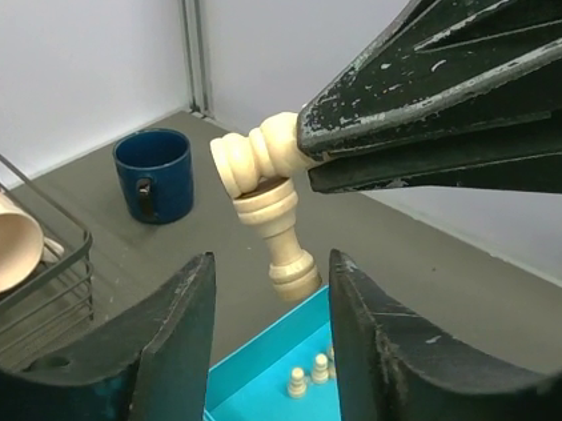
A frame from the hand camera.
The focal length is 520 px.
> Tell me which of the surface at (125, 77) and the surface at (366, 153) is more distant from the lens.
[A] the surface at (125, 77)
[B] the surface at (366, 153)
A
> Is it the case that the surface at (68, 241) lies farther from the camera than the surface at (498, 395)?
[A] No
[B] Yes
B
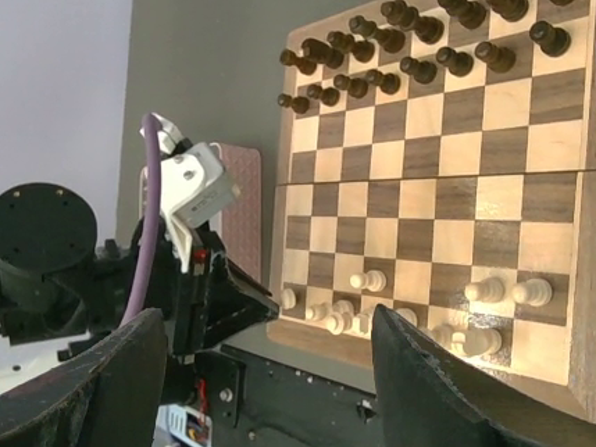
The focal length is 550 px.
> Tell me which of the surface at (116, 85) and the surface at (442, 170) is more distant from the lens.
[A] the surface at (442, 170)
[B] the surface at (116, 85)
B
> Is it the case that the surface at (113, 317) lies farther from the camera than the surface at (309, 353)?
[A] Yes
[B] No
B
